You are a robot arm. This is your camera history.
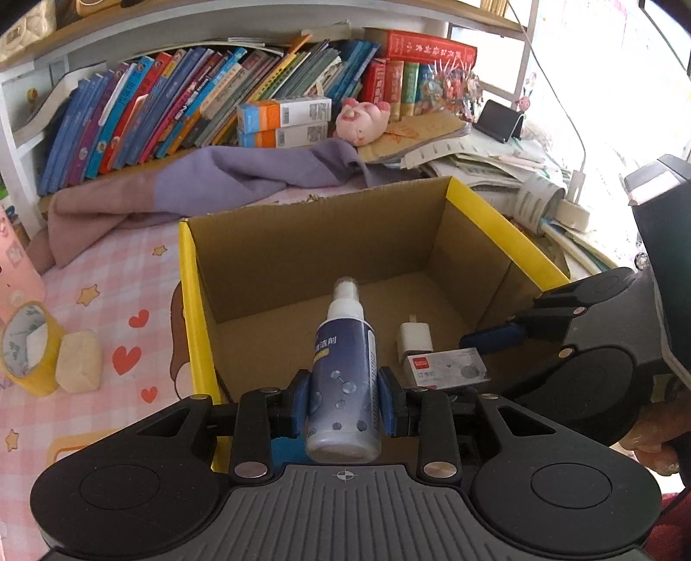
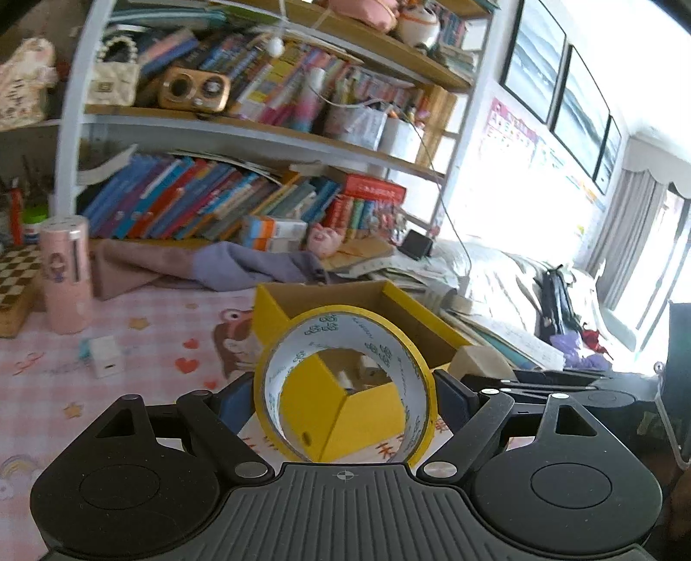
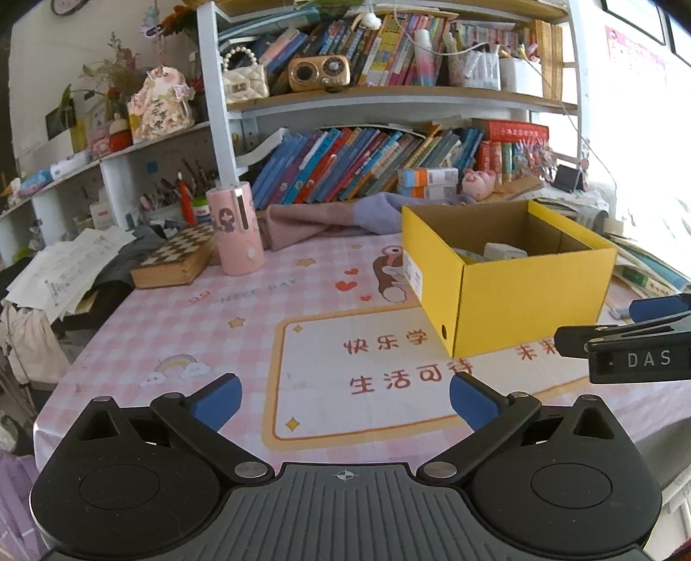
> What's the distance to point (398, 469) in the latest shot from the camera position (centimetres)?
6.1 cm
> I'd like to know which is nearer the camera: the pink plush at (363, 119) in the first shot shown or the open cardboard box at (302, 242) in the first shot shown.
the open cardboard box
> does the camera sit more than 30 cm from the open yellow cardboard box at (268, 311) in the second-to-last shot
yes
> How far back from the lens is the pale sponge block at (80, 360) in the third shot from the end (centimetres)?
21.2 cm
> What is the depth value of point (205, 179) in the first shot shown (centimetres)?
38.8 cm
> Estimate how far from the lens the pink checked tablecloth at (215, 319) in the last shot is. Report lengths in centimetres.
46.3 cm
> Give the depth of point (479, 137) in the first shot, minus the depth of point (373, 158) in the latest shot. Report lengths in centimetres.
-29.1 cm
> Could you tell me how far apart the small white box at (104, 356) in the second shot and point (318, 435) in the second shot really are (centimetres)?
28.8 cm
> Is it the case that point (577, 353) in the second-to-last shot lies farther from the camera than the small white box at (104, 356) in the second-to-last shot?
yes
